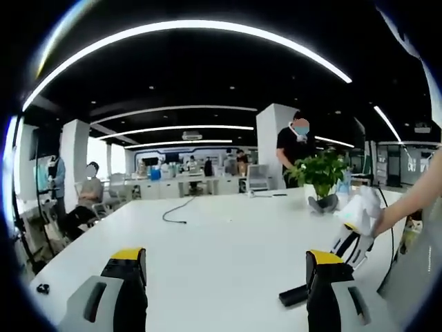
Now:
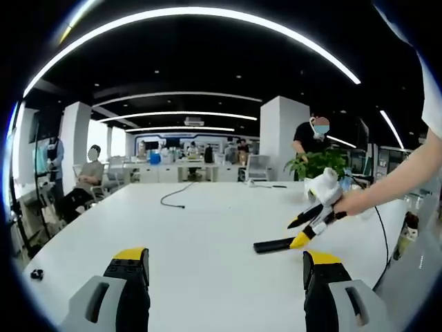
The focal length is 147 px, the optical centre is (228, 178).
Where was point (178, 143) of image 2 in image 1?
[177, 158]
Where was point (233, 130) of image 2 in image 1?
[231, 141]
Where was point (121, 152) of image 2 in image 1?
[121, 169]
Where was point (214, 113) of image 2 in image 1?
[211, 125]
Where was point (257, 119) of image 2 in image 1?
[253, 128]
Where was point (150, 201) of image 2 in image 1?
[153, 218]
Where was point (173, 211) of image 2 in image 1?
[175, 227]
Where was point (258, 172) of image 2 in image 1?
[259, 182]
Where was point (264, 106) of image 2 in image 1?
[259, 114]
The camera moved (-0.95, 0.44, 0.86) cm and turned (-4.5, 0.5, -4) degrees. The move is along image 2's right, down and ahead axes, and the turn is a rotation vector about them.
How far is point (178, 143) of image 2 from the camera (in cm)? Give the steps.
Same point in image 1: (177, 158)
Lens distortion: small
Corrected for the turn = (177, 158) rotated by (4.5, -0.5, 4) degrees = (177, 142)
Disparity in x = 177 - 178 = -1 px, too small to triangulate
Estimated depth ≈ 479.0 cm
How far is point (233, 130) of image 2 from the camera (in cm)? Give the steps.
Same point in image 1: (231, 141)
Lens distortion: small
Corrected for the turn = (231, 141) rotated by (4.5, -0.5, 4) degrees = (233, 129)
Disparity in y = 129 - 130 = -1 px, too small to triangulate
Estimated depth ≈ 492.0 cm
